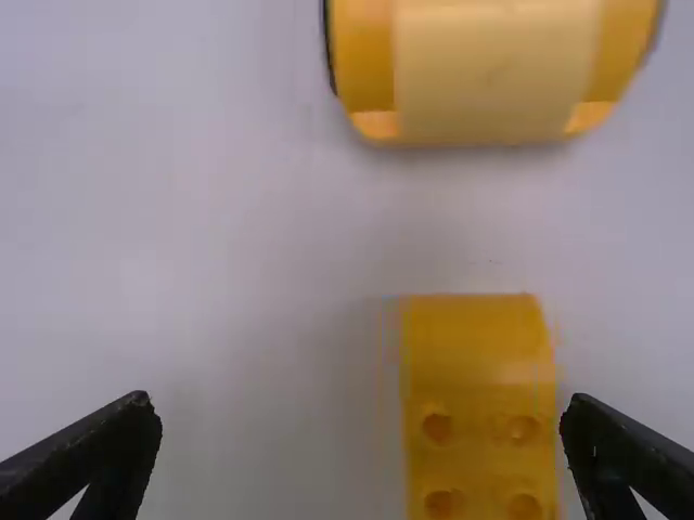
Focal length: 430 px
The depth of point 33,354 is 12.7 cm.
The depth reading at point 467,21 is 6.7 cm.
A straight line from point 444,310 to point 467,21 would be 5.9 cm long.
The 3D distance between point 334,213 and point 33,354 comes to 10.2 cm.
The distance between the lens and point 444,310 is 9.8 cm.
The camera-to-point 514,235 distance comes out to 10.5 cm.
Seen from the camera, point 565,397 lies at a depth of 10.5 cm.
